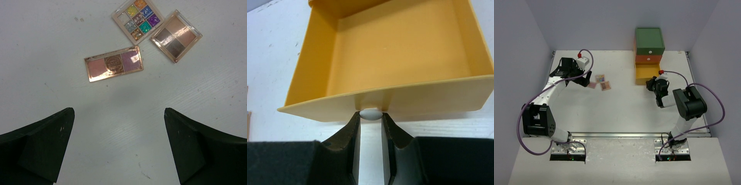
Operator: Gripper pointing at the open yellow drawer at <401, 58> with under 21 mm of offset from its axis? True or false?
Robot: False.
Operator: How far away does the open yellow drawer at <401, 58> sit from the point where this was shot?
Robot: Depth: 202 mm.
